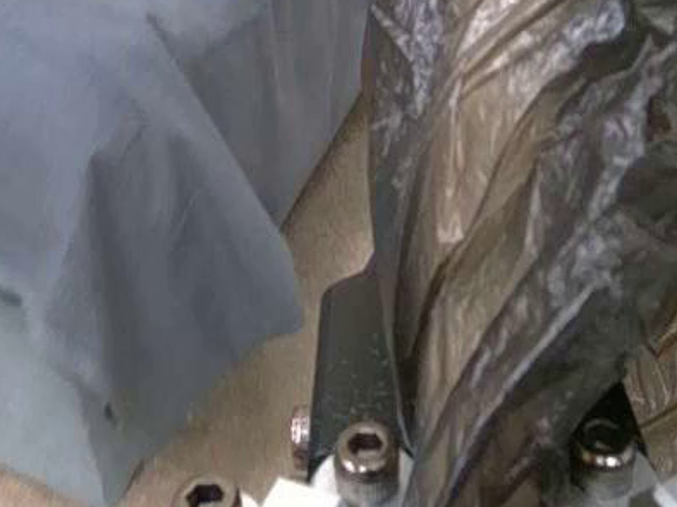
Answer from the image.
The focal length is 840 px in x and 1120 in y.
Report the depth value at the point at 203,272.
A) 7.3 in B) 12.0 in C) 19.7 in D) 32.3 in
C
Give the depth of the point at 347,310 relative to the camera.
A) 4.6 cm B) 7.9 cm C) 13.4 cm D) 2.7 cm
C
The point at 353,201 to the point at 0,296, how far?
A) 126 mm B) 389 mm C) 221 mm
B
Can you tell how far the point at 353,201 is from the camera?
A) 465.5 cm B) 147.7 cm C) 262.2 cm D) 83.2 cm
D
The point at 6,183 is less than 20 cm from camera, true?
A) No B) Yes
A
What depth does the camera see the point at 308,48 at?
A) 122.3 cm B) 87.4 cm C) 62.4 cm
C
